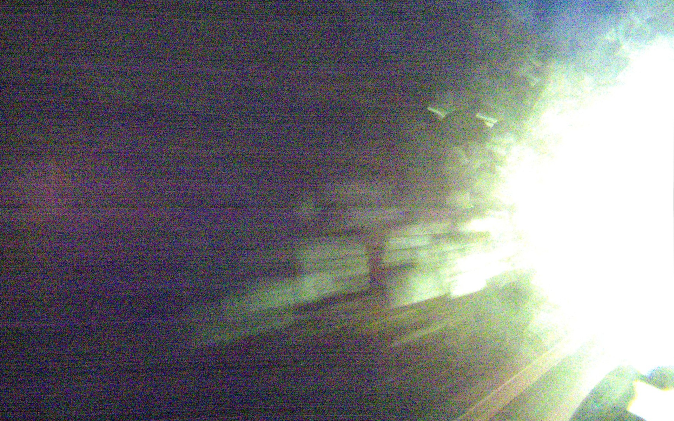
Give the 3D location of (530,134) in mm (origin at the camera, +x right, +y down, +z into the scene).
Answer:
(5129, -1809, 9040)

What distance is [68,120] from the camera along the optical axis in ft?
8.30

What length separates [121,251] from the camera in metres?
2.59

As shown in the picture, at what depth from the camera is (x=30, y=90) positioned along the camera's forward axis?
245 centimetres

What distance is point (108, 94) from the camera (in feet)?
9.13

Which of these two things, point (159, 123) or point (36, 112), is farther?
point (159, 123)

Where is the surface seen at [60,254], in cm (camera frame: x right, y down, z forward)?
(-215, 37, 275)

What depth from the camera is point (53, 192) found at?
2.36 m

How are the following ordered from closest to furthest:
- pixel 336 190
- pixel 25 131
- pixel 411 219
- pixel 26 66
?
pixel 25 131 < pixel 26 66 < pixel 336 190 < pixel 411 219

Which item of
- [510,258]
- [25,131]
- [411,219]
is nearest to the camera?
[25,131]

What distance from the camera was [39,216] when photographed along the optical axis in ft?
7.75

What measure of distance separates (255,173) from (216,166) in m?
0.39

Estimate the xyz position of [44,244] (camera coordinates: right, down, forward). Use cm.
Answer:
(-223, 28, 270)

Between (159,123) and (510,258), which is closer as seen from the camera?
(159,123)

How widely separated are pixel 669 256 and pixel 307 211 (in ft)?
40.2

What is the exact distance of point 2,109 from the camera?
2.32 metres

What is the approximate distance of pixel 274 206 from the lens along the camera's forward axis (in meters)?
3.49

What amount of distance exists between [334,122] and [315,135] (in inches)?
16.6

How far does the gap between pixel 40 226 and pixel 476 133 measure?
6875 millimetres

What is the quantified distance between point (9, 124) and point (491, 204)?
21.6 feet

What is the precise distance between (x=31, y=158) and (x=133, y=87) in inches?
38.6

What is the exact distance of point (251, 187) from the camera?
338 cm

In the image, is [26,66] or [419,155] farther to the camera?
[419,155]
